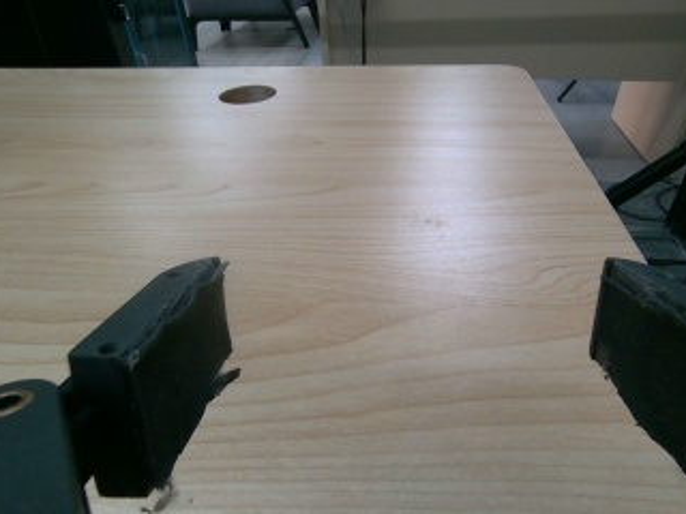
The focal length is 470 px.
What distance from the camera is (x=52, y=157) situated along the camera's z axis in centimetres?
32.6

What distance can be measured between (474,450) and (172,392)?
0.10 metres

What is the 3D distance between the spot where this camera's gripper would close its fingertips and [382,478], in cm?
6.1

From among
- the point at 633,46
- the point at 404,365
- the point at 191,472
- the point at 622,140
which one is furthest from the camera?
the point at 622,140

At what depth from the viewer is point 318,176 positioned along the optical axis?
0.28m

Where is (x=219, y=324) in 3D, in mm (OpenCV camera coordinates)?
(-24, 13, 92)

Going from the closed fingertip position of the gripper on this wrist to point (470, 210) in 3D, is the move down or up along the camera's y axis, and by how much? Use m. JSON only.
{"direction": "up", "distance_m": 0.031}

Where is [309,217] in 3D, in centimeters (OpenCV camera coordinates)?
(-1.7, -2.1, 24.5)

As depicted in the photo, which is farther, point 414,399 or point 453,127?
point 453,127

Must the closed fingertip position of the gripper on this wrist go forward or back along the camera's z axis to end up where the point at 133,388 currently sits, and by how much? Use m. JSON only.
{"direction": "back", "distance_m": 0.047}

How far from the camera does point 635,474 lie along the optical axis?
128mm

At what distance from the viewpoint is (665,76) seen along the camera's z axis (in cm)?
139.4

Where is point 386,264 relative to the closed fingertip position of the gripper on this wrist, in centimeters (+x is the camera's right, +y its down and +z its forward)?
(0.4, -0.3, 9.9)

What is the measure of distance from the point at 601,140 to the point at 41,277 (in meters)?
2.02

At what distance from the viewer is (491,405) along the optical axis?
0.489 ft

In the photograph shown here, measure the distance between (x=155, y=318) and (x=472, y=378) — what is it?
117mm

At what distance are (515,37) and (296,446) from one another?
1536 mm

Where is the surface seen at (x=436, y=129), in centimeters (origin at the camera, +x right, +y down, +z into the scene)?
(6.7, -9.1, 32.8)

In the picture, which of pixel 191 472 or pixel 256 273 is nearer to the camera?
pixel 191 472

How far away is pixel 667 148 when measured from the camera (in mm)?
1527

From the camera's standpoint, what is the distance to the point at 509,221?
23.2 cm

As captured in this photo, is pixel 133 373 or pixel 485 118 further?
pixel 485 118

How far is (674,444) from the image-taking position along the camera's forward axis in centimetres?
6.9

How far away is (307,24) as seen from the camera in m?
3.38

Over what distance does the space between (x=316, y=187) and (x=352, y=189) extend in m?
0.02

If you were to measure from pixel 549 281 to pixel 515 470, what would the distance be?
9.0 cm

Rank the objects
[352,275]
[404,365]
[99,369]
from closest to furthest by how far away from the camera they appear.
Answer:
[99,369], [404,365], [352,275]
